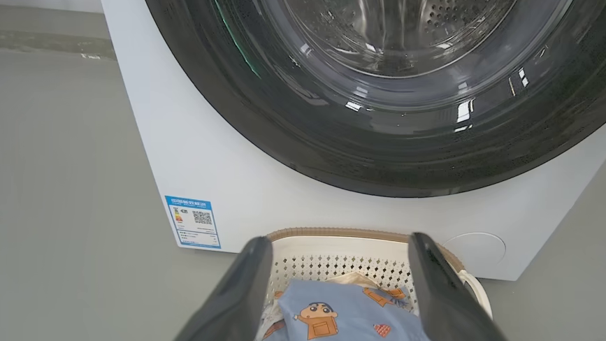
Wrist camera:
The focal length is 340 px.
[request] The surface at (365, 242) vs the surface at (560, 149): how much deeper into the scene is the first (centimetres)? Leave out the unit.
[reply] 15
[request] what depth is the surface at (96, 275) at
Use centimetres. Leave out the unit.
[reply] 56
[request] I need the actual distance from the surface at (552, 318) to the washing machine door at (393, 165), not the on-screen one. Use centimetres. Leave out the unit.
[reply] 41
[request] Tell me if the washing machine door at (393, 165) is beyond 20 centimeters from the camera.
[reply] yes
